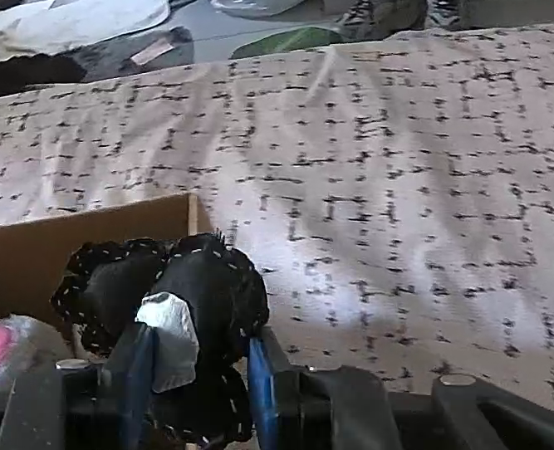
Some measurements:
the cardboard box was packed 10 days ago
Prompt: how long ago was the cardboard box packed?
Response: it was packed 10 days ago.

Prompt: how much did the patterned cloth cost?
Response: can't tell from the photo

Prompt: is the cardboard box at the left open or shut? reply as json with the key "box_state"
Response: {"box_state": "open"}

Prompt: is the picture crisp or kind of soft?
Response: kind of soft and grainy

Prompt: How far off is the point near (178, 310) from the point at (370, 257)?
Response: 0.260 m.

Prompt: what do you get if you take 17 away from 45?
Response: 45 minus 17 is 28.

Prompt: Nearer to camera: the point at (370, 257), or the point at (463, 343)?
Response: The point at (463, 343).

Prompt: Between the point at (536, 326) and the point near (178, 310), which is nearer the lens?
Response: The point near (178, 310).

